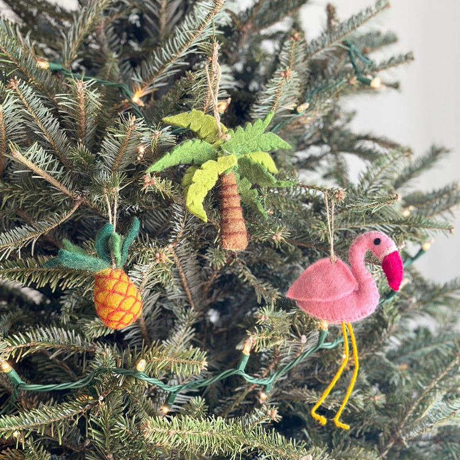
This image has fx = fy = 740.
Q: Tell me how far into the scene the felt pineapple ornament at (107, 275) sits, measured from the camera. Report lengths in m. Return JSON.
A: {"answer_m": 0.645}
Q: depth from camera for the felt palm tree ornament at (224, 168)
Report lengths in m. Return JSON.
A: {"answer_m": 0.666}
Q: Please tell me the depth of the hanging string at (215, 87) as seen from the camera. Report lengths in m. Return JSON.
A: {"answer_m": 0.691}
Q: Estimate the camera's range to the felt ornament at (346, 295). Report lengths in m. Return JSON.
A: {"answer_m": 0.687}
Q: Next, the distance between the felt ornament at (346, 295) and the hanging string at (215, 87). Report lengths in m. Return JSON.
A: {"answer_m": 0.229}
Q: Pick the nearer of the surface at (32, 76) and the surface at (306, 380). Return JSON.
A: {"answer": "surface at (32, 76)"}
